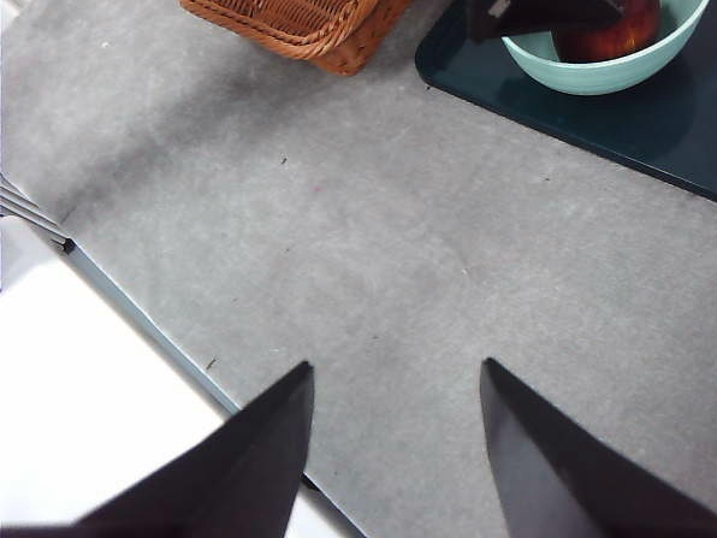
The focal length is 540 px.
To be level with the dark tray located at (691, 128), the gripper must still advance 213 mm.
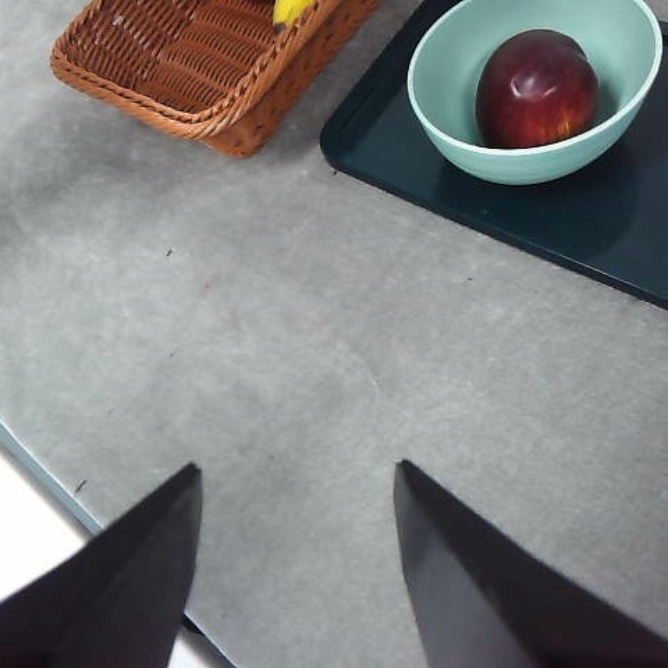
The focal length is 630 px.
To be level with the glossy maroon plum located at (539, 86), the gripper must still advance 222 mm.
